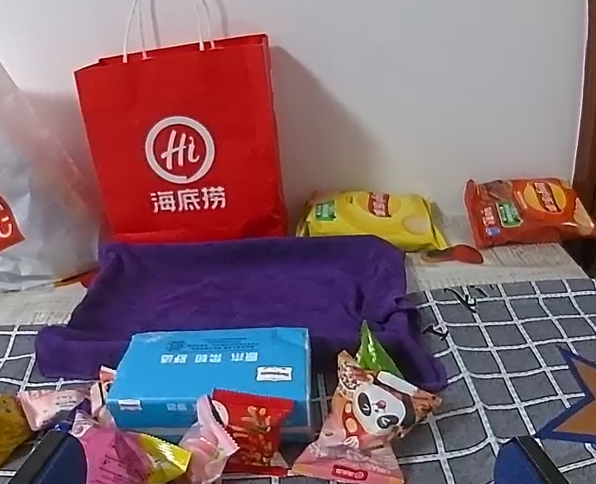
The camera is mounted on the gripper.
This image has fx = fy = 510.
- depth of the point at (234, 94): 55.9 cm
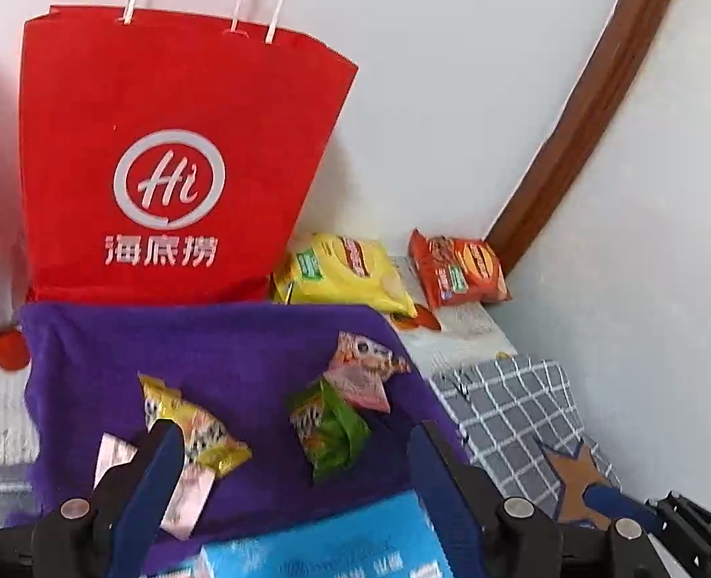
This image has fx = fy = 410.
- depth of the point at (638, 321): 52.1 cm
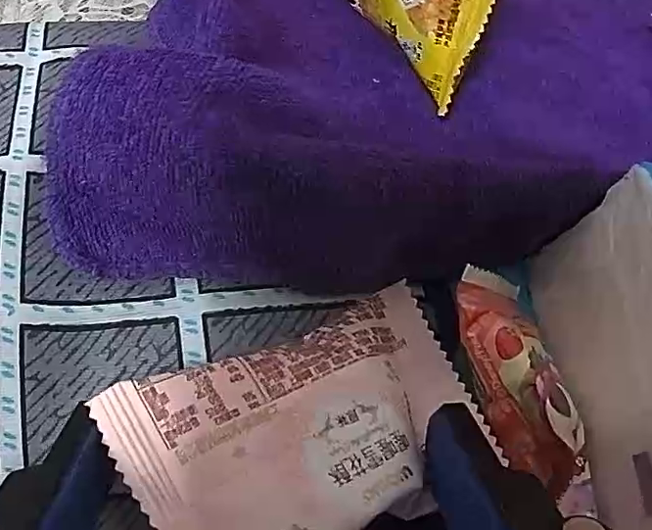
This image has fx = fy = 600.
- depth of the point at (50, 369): 12.0 cm
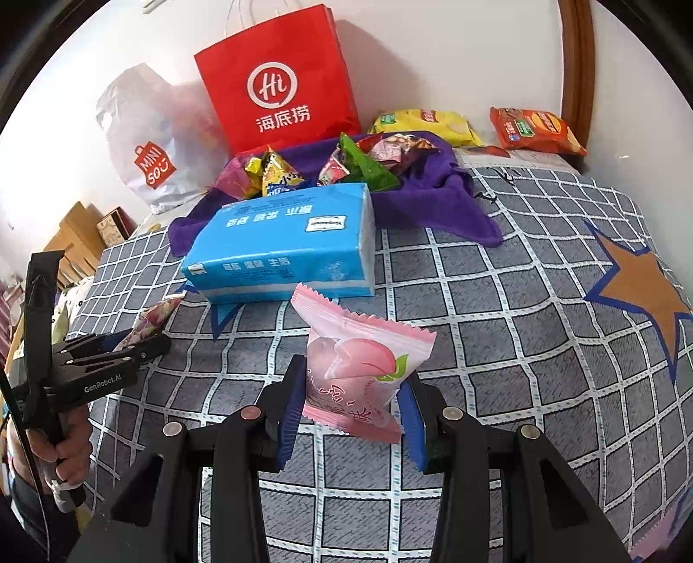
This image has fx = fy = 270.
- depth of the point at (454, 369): 15.4 cm
